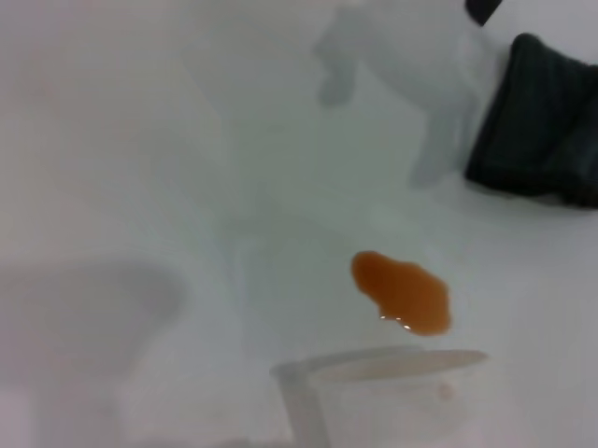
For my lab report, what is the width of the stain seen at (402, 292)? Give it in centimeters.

roughly 3.1 centimeters

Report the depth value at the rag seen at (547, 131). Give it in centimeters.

roughly 30.1 centimeters

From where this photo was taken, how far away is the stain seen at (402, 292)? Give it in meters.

roughly 0.281 meters

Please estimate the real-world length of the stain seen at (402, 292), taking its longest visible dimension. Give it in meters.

roughly 0.055 meters

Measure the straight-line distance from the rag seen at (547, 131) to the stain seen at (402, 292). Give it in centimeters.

roughly 11.6 centimeters

